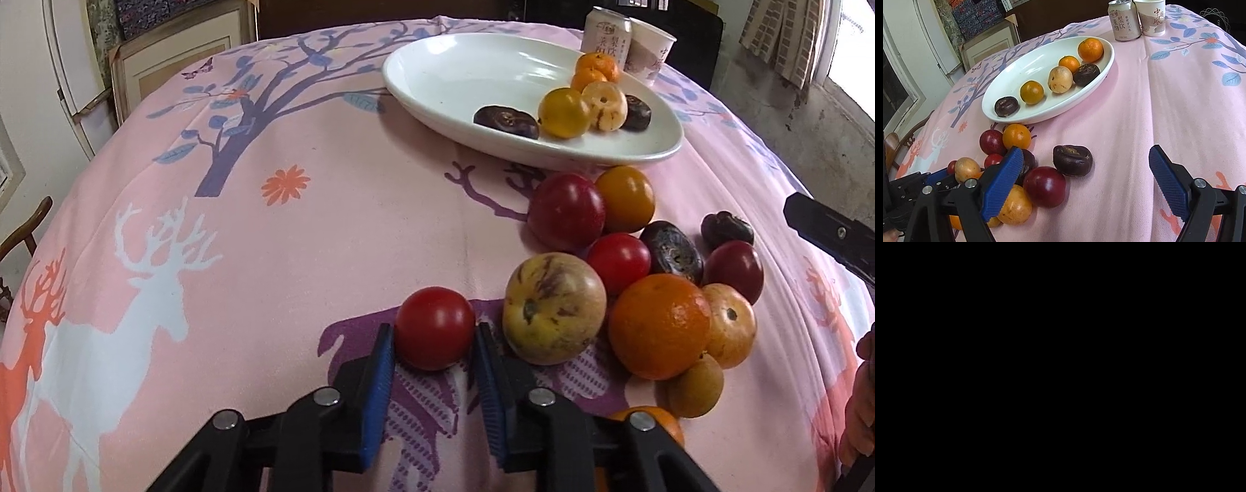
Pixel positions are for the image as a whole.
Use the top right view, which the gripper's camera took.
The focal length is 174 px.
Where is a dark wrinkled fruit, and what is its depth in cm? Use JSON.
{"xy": [1072, 160], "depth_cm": 15.4}
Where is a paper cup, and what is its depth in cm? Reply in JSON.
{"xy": [1152, 19], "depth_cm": 31.7}
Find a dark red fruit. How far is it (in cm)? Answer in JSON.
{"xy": [1044, 186], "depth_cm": 13.4}
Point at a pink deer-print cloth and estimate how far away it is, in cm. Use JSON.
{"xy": [1184, 105], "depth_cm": 18.1}
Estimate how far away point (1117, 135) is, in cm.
18.8
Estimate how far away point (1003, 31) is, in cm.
110.9
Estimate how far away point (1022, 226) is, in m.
0.131
